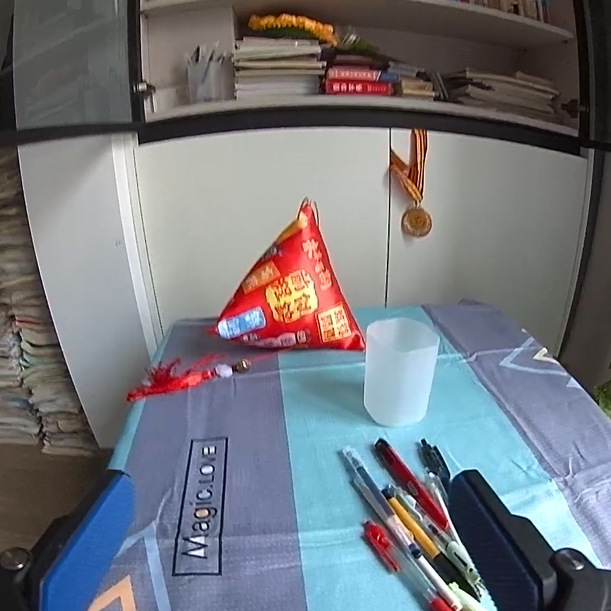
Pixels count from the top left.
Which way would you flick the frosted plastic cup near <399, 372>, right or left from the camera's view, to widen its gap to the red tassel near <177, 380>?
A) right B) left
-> A)
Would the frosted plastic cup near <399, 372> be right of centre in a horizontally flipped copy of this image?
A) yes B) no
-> B)
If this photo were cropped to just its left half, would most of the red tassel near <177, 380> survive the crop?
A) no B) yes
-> B)
